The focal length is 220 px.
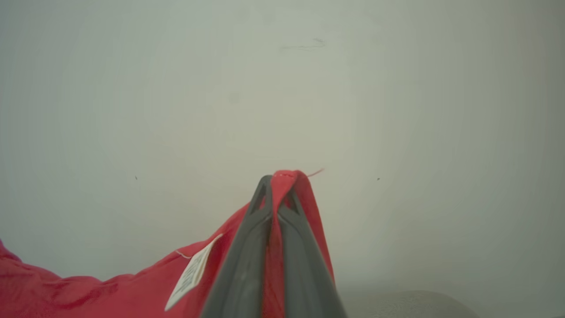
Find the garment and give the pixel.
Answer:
(282, 176)

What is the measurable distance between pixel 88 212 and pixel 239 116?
457 mm

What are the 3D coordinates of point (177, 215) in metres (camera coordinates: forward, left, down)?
(0.520, 0.258, 0.099)

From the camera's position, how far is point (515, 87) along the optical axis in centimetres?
36.6

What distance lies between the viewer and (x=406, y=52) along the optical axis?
0.387m

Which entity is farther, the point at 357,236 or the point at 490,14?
the point at 357,236

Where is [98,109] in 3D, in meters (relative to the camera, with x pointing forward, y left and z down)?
(0.467, 0.414, -0.146)

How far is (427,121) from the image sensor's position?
441mm

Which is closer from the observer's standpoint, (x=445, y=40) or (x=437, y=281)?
(x=445, y=40)

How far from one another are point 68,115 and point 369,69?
2.192 ft

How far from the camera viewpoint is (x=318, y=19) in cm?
38.4

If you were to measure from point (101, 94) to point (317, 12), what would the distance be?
480 millimetres

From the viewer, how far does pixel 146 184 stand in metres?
0.506

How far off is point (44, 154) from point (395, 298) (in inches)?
33.84

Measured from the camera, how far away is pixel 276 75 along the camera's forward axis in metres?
0.432

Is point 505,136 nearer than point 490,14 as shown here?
No

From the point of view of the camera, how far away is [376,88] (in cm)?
42.7

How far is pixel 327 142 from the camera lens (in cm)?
47.2
